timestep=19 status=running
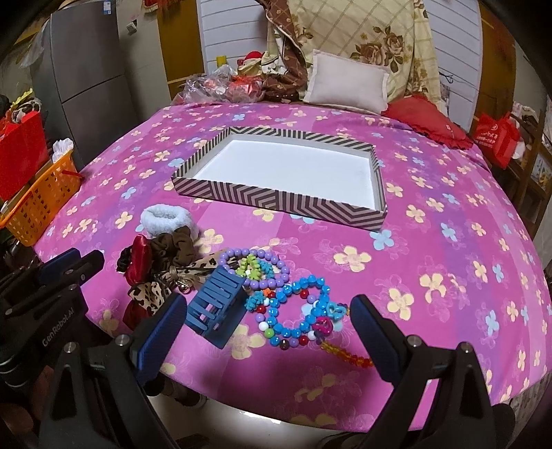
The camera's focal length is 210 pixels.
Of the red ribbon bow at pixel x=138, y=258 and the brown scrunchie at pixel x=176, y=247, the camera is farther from the brown scrunchie.
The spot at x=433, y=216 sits 278 millimetres from the camera.
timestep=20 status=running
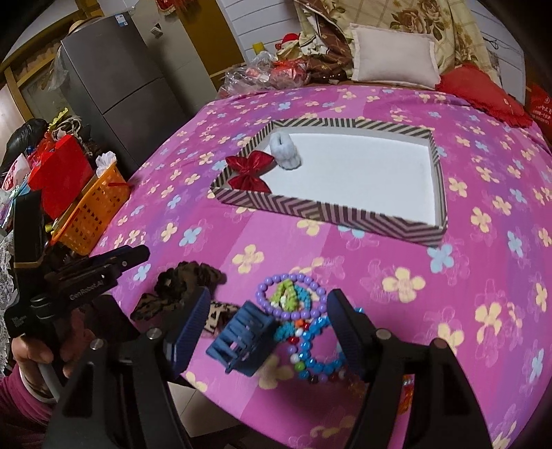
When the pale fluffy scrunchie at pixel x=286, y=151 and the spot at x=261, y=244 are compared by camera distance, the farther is the pale fluffy scrunchie at pixel x=286, y=151.
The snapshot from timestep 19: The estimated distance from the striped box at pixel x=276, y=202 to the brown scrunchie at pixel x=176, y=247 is 143 millimetres.
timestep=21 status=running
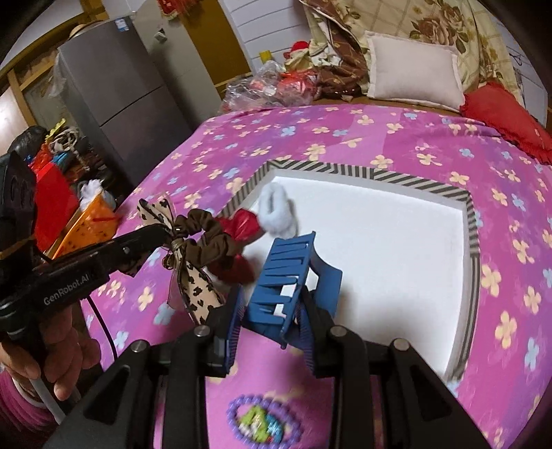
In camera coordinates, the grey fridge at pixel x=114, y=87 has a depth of 762 millimetres.
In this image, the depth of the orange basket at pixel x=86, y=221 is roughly 412 millimetres.
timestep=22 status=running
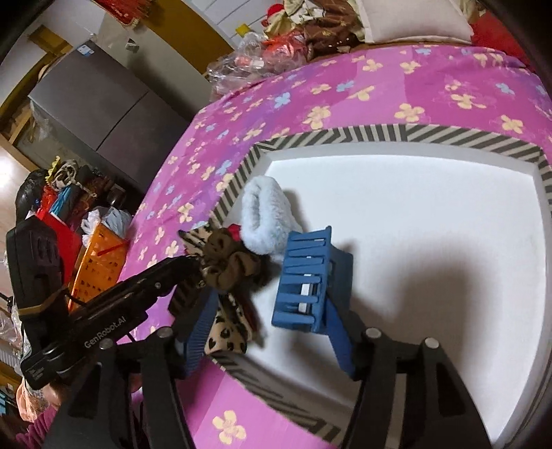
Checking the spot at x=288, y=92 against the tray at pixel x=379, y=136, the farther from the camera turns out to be the spot at x=288, y=92.
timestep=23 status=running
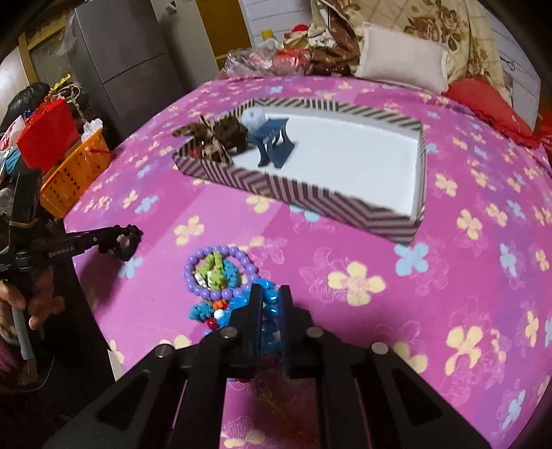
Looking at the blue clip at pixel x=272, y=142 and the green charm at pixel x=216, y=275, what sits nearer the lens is the green charm.
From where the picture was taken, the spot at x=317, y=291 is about 159 millimetres away.
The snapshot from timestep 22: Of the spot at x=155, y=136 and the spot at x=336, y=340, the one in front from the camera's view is the spot at x=336, y=340.
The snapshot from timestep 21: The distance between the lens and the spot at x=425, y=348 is 134 millimetres.
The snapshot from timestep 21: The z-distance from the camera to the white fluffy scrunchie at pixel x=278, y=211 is 246 millimetres.
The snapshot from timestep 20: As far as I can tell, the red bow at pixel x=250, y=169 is 341 millimetres from the camera.
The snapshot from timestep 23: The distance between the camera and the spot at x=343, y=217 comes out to 183 millimetres.
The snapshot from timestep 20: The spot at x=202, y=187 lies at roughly 409 millimetres from the camera.
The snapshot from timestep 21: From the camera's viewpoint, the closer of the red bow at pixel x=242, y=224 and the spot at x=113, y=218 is the red bow at pixel x=242, y=224.
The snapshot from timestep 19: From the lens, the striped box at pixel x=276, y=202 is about 284 millimetres away.
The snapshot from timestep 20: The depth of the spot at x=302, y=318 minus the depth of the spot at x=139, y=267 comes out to -145 millimetres.
